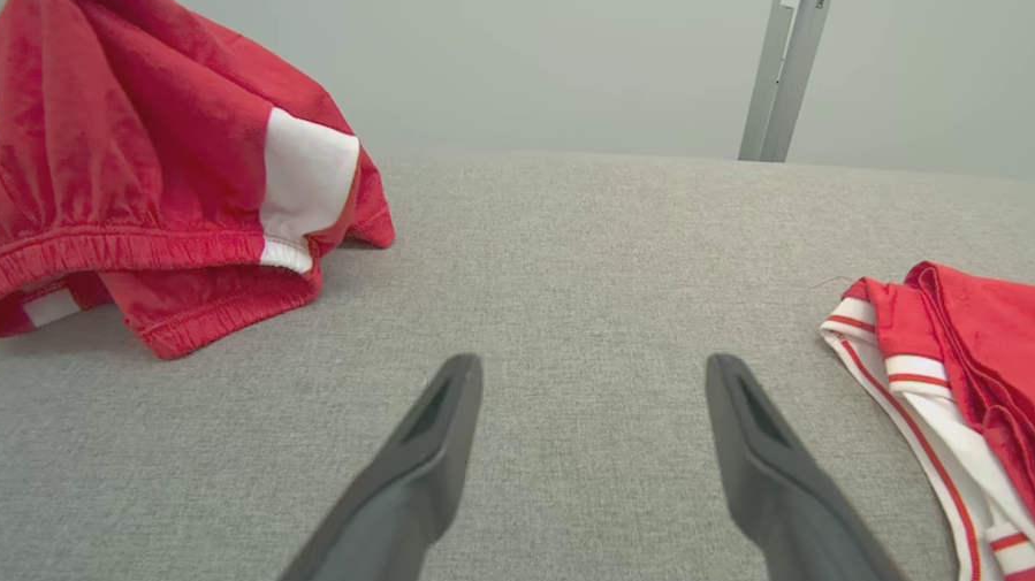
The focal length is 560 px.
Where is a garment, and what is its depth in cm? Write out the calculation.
Position in the image: (174, 178)
Edges: (153, 350), (204, 17)
Apparent size = √((204 - 153)² + (350 - 17)²) = 337 px
True size ≈ 14.3 cm
Depth = focal length · true size / apparent size = 560 · 14.3 / 337 = 23.8 cm
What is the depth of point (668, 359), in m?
0.265
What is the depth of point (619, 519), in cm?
20.5
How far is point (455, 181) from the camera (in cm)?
41.4
